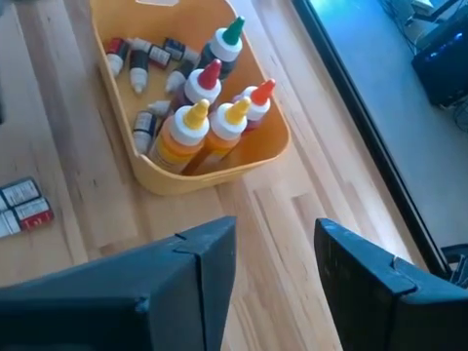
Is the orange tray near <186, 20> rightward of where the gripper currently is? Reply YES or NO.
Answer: NO
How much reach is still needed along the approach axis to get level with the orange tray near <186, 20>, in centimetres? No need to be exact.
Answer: 29
